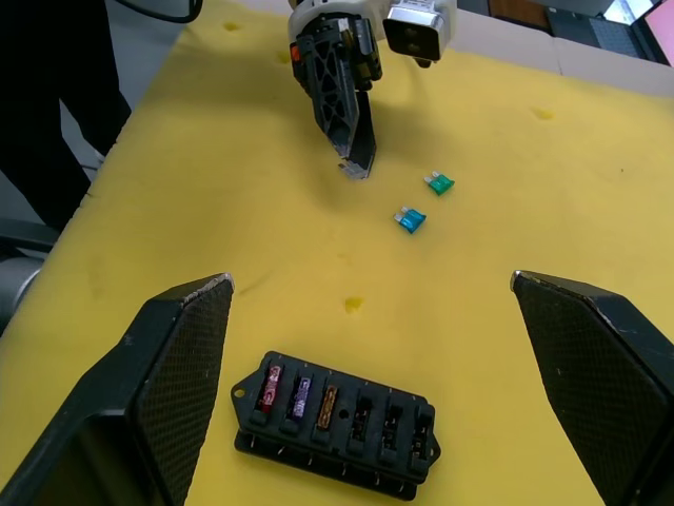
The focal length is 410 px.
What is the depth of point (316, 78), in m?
0.270
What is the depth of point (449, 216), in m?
0.296
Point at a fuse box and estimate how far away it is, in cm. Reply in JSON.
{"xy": [334, 423], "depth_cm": 18.9}
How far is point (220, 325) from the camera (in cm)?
9.5
